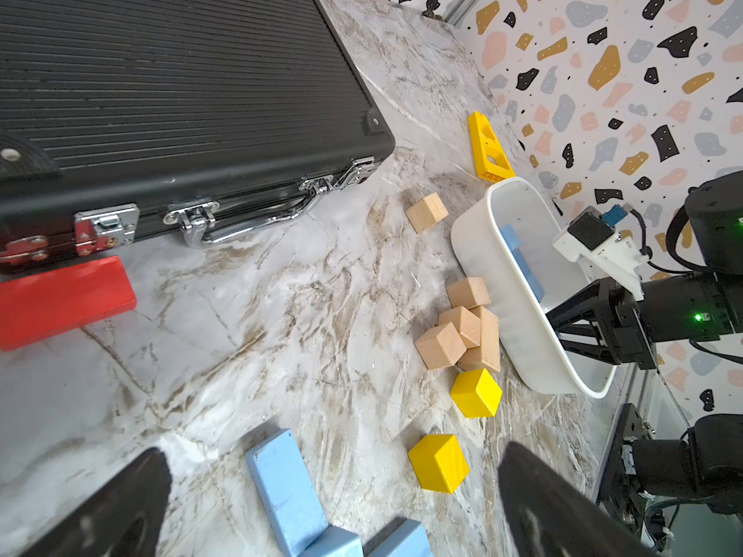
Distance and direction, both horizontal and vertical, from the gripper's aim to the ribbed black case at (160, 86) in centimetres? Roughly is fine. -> 10 cm left and 9 cm up.
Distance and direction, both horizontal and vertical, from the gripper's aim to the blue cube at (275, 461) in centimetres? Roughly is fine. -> 4 cm left and 10 cm down.
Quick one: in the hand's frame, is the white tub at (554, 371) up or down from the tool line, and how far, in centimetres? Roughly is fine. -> 16 cm down.
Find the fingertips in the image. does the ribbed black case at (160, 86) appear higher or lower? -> Higher.
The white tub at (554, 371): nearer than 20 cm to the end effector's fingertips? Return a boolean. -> False
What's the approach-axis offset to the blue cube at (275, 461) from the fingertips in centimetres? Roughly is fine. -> 7 cm.
